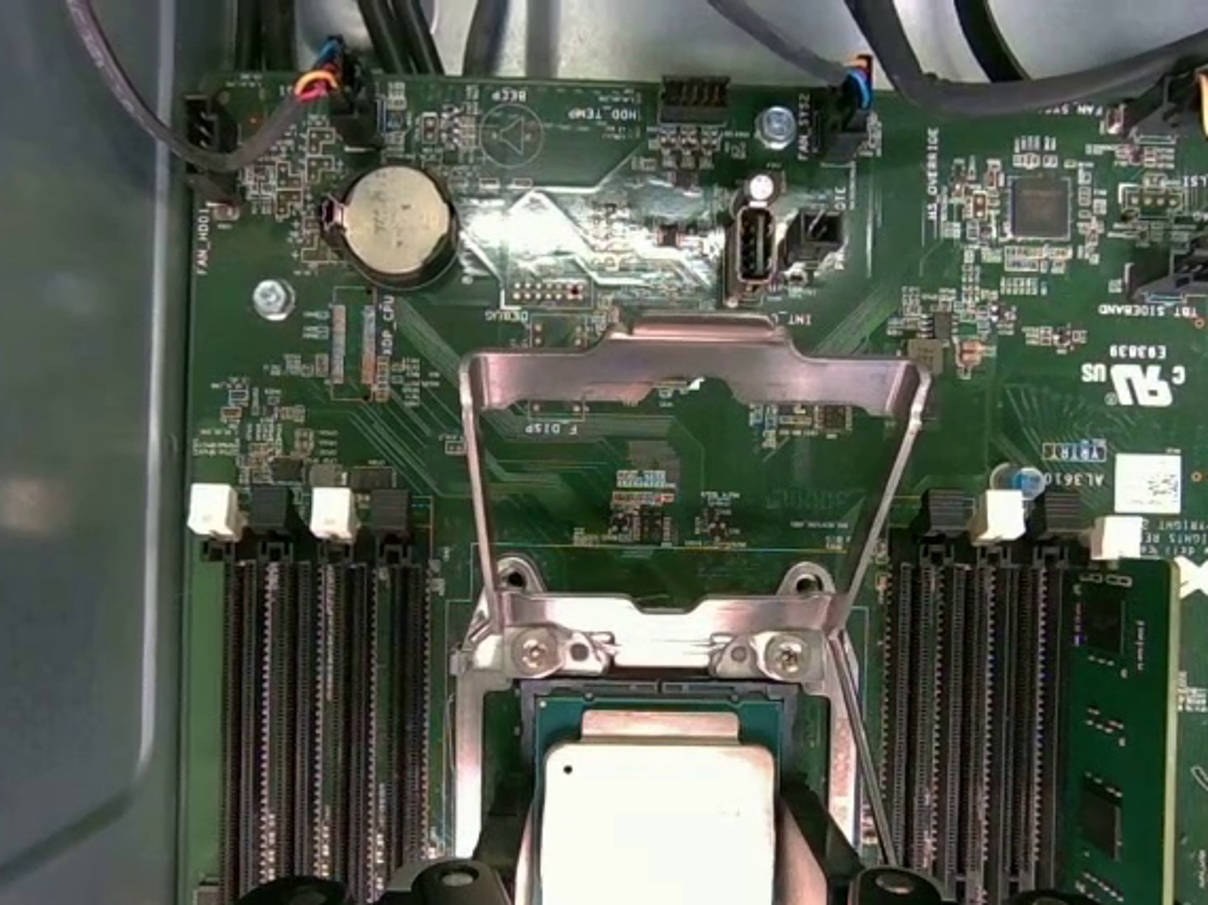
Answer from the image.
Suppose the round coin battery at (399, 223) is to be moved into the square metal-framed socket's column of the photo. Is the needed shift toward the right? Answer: Yes
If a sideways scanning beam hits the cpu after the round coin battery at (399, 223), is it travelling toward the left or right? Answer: Right
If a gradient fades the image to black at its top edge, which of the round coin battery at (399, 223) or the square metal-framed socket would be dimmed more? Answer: The round coin battery
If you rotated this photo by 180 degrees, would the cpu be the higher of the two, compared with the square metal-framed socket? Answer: Yes
